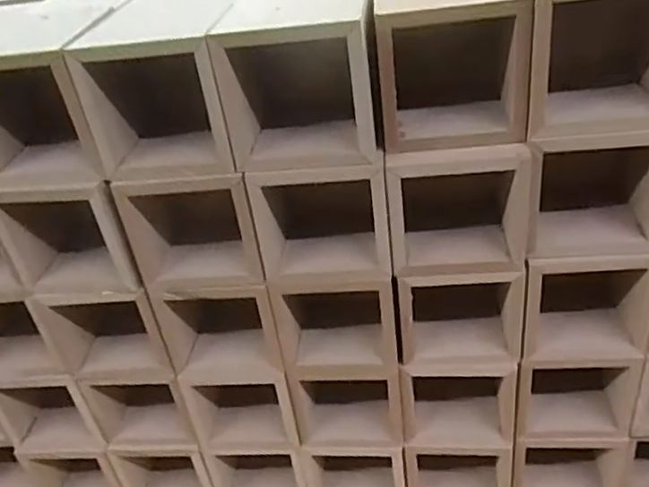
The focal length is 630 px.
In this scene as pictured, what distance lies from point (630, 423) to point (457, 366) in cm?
10.2

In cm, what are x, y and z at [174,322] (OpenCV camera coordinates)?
(-8.0, 4.2, 33.8)

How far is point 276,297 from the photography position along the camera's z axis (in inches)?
12.47

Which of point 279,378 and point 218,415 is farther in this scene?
point 218,415

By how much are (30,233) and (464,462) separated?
289 millimetres

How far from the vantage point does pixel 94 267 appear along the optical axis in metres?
0.36

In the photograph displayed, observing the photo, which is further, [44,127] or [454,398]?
[454,398]

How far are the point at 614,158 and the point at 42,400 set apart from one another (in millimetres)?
369

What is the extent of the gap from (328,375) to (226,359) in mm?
60

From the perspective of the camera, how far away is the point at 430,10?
0.25 m

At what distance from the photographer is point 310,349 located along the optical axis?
1.147 feet

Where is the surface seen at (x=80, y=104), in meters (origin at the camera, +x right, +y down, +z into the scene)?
(-0.104, -0.059, 0.270)

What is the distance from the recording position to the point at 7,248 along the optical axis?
0.31m

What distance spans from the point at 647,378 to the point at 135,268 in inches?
10.52

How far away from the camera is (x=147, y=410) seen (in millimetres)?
416

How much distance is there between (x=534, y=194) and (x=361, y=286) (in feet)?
0.29

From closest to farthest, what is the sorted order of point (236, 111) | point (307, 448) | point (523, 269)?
point (236, 111) → point (523, 269) → point (307, 448)

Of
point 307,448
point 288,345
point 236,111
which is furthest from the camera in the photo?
point 307,448

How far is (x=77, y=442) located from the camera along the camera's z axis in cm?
43.3

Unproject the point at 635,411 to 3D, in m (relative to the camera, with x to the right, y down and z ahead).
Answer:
(0.167, 0.091, 0.342)

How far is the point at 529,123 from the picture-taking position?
0.27m

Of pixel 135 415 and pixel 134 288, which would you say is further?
pixel 135 415

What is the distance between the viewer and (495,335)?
0.34m
